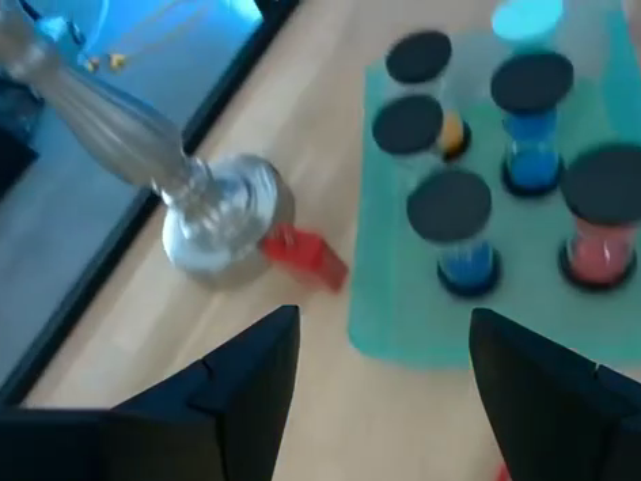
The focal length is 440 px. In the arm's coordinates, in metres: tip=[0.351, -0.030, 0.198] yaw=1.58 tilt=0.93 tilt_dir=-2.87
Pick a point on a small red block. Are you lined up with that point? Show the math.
Small red block: pixel (304, 256)
Where the gripper would land, going straight down: (468, 438)
Offset right in the picture ≈ -0.093 m
Offset up in the picture ≈ 0.122 m
Picture right, in the arm's axes = (cos(yaw), sin(yaw)) = (cos(1.58), sin(1.58)) = (-0.009, 1.000)
Picture up, in the arm's axes = (-sin(yaw), cos(yaw)) = (-1.000, -0.009)
Move = offset right · picture right + offset up · picture up = -0.093 · (-0.009, 1.000) + 0.122 · (-1.000, -0.009) = (-0.121, -0.094) m
Goal = tip + move = (0.351, -0.030) + (-0.121, -0.094) = (0.230, -0.124) m
Length of the move = √((-0.121)² + (-0.094)²) = 0.153 m
Lined up (within 0.02 m)? 0.153 ≥ 0.02, so no
